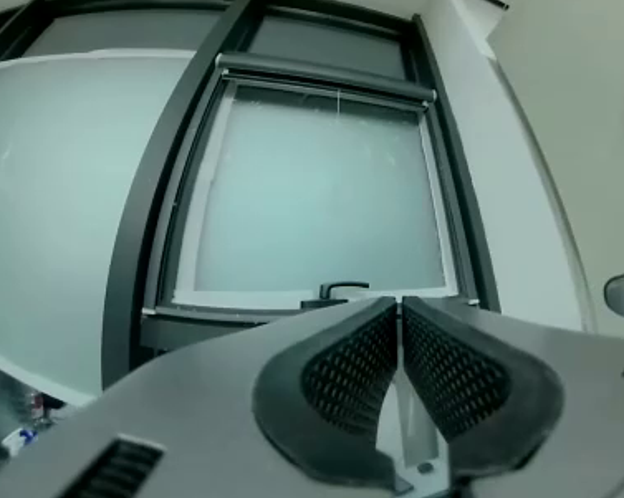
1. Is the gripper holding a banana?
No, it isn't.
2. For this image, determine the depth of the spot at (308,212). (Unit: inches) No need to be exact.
about 29 inches
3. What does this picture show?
A gripper with two dark, textured fingers points toward a frosted window with a dark frame, beside a pale wall.
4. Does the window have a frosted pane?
Yes, it looks frosted.
